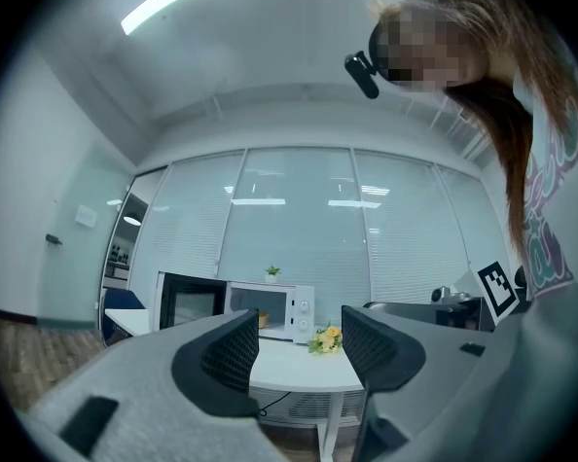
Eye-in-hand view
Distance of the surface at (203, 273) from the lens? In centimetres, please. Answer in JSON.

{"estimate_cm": 98.2}

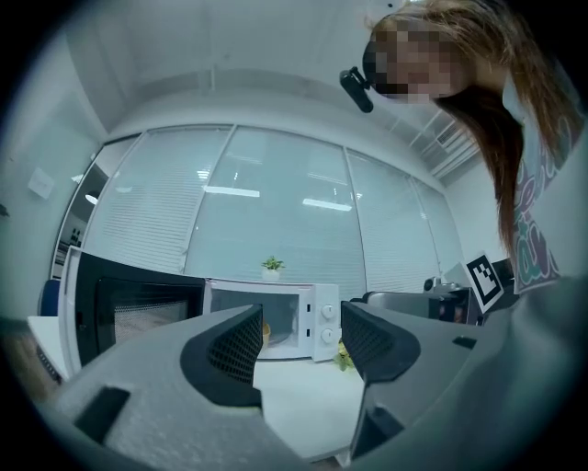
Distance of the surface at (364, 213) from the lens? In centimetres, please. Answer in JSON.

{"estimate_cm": 98.9}

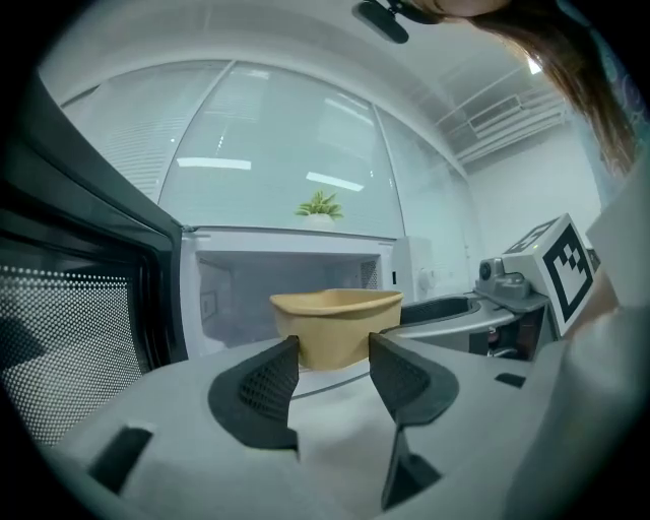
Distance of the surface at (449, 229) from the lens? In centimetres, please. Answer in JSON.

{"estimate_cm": 108.6}

